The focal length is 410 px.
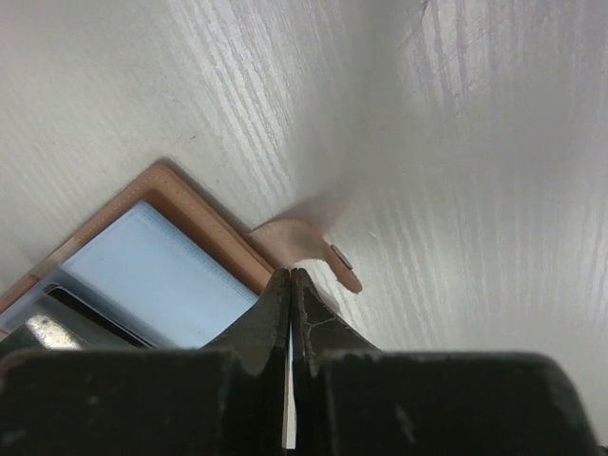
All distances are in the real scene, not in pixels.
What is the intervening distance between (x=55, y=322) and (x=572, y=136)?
21.5 centimetres

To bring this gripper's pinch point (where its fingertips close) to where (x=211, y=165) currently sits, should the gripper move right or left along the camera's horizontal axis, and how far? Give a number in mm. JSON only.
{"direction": "left", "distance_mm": 27}

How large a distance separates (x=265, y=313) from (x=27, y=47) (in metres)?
0.107

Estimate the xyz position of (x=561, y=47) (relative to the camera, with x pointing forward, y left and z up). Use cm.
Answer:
(10.5, -6.5, 4.6)

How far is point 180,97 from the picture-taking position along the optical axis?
4.91 inches

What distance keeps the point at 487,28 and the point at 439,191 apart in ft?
0.164

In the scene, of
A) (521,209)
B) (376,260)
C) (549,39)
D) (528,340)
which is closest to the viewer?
(549,39)

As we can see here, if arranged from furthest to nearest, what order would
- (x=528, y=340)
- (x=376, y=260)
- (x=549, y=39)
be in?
(x=528, y=340), (x=376, y=260), (x=549, y=39)

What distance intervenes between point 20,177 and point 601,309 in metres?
0.231

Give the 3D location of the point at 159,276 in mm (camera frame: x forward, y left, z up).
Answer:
(170, 61, -21)

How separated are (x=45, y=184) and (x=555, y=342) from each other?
22.0 cm

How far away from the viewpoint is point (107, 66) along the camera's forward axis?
0.121 m

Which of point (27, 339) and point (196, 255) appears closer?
point (196, 255)

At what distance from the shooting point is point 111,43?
0.381 feet

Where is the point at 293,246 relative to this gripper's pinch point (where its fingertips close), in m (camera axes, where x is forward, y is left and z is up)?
(0.009, -0.001, 0.010)

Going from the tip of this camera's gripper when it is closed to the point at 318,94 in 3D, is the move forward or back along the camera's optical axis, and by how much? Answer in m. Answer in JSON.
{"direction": "back", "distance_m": 0.030}

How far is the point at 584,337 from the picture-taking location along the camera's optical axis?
176mm

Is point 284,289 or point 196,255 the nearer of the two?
point 284,289

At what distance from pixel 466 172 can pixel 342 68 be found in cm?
5.1

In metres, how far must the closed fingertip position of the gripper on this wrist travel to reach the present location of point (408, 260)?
0.046

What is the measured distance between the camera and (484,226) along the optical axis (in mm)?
144

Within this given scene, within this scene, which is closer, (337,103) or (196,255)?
(337,103)

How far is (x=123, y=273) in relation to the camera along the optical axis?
0.562ft

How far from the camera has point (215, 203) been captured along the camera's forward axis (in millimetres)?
151

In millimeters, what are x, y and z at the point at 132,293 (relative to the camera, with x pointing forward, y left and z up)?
(178, 75, -29)

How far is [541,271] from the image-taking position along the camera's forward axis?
0.505 ft

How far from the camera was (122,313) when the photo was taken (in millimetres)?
188
